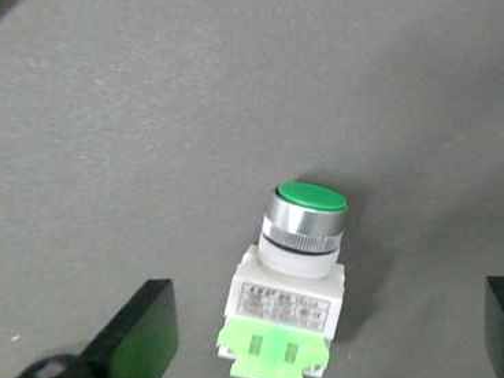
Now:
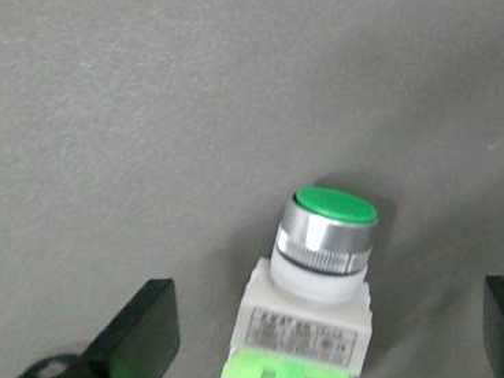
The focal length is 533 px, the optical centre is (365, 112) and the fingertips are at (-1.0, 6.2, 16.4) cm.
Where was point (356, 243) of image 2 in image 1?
[329, 227]
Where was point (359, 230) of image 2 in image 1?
[331, 216]
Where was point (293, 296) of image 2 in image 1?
[277, 273]
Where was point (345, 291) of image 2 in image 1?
[320, 268]
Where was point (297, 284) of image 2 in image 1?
[280, 262]
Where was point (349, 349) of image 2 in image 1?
[324, 316]
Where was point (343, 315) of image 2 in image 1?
[319, 288]
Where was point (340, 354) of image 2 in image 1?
[316, 320]
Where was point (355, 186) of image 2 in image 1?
[330, 182]
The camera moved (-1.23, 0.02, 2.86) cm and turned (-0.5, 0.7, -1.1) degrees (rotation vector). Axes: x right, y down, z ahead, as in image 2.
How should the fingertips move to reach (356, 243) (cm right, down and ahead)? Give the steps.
In image 1: (329, 227)
Lens distortion: small
With the camera's turn undone = (329, 227) rotated by (0.5, -0.7, 1.1) degrees = (320, 221)
Parallax in x = 320 - 356 = -36 px
Pixels from centre = 320 - 365 = -45 px
Depth = (focal length * move right - pixels from centre * move ahead) / parallax = (533 * (-1.23) - (-45) * 2.86) / (-36) = (-655.59 - (-128.7)) / (-36) = -526.89 / (-36) = 14.6 cm
Right of the camera = (x - centre x) * depth / focal length = (356 - 365) * 14.6 / 533 = -0.2 cm
Down from the camera = (y - centre y) * depth / focal length = (243 - 112) * 14.6 / 533 = 3.6 cm
Offset = (right, down, depth) - fingertips = (-0.2, 3.6, 14.6) - (-1.0, 6.2, 16.4) = (0.8, -2.6, -1.8) cm
If I closed now, would that point be between the fingertips? no
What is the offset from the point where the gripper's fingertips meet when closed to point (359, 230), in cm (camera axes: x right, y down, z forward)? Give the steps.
In image 1: (331, 216)
Lens distortion: small
With the camera's turn undone = (331, 216) rotated by (0.5, -0.7, 1.1) degrees = (323, 211)
Parallax in x = 323 - 359 = -36 px
Pixels from centre = 323 - 365 = -42 px
Depth = (focal length * move right - pixels from centre * move ahead) / parallax = (533 * (-1.23) - (-42) * 2.86) / (-36) = (-655.59 - (-120.12)) / (-36) = -535.47 / (-36) = 14.9 cm
Right of the camera = (x - centre x) * depth / focal length = (359 - 365) * 14.9 / 533 = -0.2 cm
Down from the camera = (y - centre y) * depth / focal length = (230 - 112) * 14.9 / 533 = 3.3 cm
Offset = (right, down, depth) - fingertips = (-0.2, 3.3, 14.9) - (-1.0, 6.2, 16.4) = (0.8, -2.9, -1.5) cm
If I closed now, would that point be between the fingertips? no
